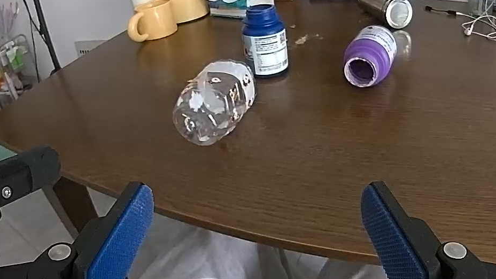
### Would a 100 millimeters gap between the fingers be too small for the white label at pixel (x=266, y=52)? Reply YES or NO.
NO

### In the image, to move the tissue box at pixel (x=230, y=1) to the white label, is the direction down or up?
down

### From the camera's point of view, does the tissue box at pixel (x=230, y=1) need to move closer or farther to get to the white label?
closer

